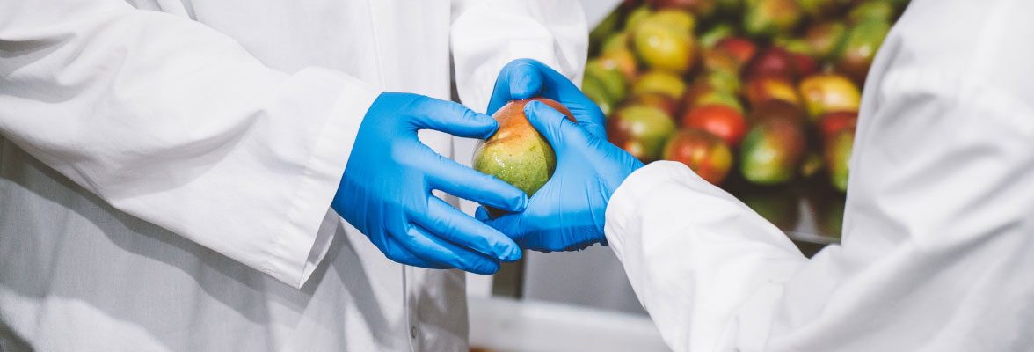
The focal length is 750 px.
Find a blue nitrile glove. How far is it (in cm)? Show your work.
Position in the image: (410, 186)
Endpoints: (366, 113), (491, 273)
Apparent span = sqrt((491 - 366)^2 + (273 - 113)^2) = 203 px
Real span ≈ 16.5 cm
Distance = focal length * real span / apparent span = 750 * 16.5 / 203 = 61.0 cm
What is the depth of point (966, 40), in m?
0.344
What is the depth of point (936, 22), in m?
0.356
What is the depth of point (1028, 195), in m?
0.344
